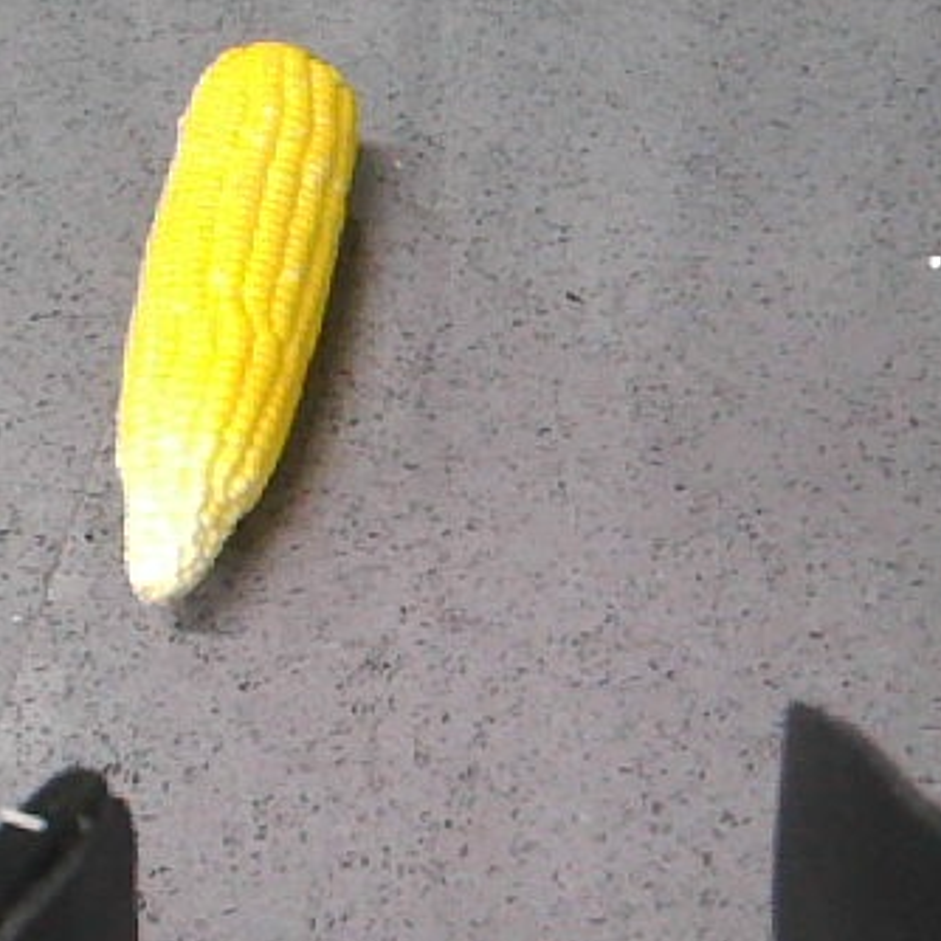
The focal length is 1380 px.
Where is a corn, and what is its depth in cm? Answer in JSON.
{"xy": [240, 246], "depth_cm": 35.5}
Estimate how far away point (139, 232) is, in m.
0.423
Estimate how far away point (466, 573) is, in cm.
34.2
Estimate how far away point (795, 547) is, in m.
0.344
